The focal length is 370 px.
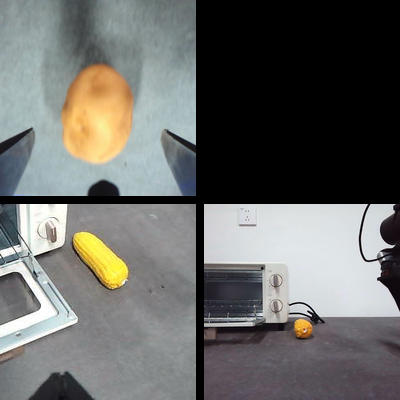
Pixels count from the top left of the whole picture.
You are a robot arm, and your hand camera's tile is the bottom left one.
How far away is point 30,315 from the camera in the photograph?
20.32 inches

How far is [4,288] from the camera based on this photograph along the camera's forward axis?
1.929 ft

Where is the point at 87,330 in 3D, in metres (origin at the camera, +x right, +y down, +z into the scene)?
(-0.016, 0.043, 0.558)

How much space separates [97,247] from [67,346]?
17.9 cm

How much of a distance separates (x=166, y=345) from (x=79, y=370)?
13.8 centimetres

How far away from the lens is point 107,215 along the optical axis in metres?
0.729

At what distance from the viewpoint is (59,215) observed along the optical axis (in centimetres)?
56.4

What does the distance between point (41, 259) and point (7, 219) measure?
87 millimetres

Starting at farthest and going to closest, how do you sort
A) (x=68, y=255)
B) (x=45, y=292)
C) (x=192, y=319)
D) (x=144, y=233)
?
(x=144, y=233), (x=68, y=255), (x=192, y=319), (x=45, y=292)

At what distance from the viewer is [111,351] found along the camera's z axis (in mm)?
542

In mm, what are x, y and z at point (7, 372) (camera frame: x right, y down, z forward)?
(-123, 97, 500)

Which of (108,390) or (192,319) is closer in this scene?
(108,390)

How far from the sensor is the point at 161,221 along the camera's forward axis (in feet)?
2.400

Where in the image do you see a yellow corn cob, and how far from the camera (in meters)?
(101, 260), 0.600 meters

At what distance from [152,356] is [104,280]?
0.139m

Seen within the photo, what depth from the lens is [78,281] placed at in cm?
61.6

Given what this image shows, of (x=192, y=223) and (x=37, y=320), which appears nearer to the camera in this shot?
(x=37, y=320)

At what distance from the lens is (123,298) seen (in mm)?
605
